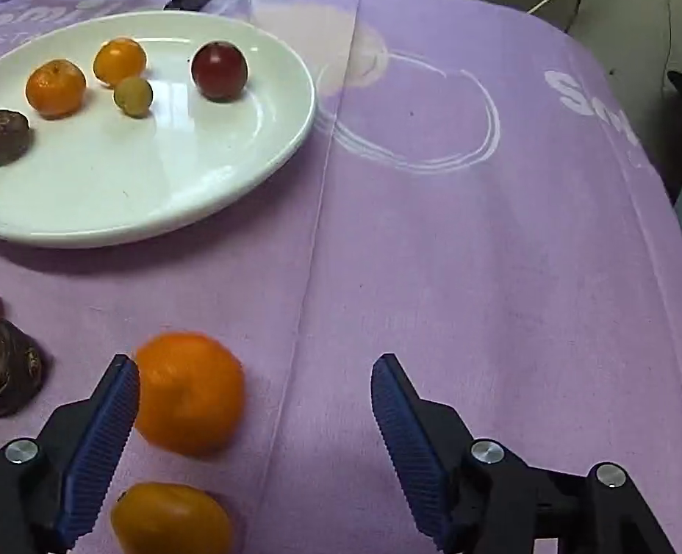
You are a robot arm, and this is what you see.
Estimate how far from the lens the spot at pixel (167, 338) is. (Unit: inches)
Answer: 6.1 in
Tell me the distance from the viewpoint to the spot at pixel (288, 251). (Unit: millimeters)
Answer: 223 mm
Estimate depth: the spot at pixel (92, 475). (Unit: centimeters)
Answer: 7.4 cm
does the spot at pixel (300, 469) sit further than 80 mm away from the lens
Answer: yes
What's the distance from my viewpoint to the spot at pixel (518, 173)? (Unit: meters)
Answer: 0.283 m
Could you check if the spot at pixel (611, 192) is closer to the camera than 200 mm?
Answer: no
